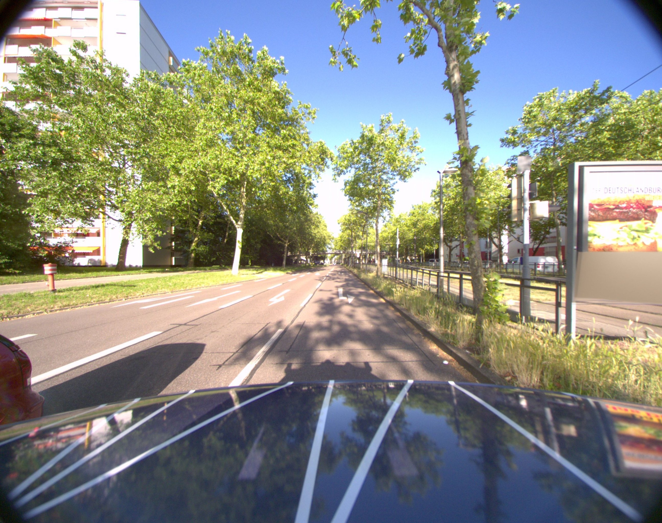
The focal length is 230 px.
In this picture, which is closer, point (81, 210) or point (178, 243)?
point (81, 210)

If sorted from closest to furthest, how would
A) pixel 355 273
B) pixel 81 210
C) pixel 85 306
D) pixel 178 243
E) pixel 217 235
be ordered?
1. pixel 85 306
2. pixel 81 210
3. pixel 355 273
4. pixel 217 235
5. pixel 178 243

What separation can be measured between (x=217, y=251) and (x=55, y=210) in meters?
24.2

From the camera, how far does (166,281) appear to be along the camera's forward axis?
51.5 feet

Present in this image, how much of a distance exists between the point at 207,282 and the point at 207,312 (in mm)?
10199

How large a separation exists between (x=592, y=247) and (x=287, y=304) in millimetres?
8613

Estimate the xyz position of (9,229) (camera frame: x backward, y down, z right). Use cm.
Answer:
(-1355, -203, -1882)

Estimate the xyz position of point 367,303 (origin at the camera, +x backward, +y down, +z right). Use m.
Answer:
(-9.10, 1.54, 1.38)

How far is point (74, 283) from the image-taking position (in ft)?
45.7

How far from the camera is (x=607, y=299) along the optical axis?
10.5ft

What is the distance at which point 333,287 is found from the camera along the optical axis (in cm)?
1511

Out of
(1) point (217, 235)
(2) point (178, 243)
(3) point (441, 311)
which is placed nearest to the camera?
(3) point (441, 311)

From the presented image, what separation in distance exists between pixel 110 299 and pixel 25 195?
1163cm

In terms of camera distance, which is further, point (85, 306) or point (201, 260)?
point (201, 260)

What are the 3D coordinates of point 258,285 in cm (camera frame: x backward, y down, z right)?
(-1743, 161, -551)

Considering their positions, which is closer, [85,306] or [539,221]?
[539,221]

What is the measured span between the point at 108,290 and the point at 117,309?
12.9 ft

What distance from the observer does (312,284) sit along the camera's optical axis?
17.2m

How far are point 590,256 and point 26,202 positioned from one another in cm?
2672

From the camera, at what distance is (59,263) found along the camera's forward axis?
1756 cm

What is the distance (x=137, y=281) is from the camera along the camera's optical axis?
47.7ft

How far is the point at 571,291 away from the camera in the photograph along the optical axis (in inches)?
128

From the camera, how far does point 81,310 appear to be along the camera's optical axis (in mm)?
8918
